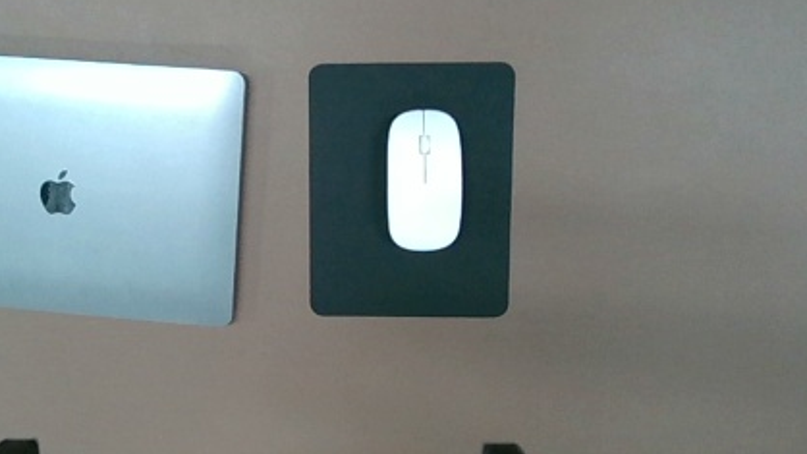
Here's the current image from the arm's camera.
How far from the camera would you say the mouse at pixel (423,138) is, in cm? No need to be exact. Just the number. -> 58
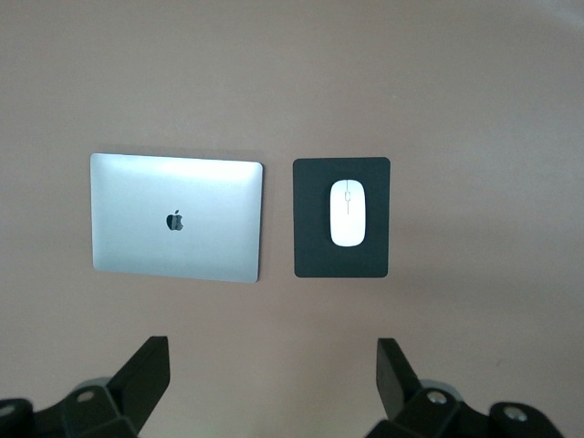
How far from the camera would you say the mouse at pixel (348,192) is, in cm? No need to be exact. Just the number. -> 58
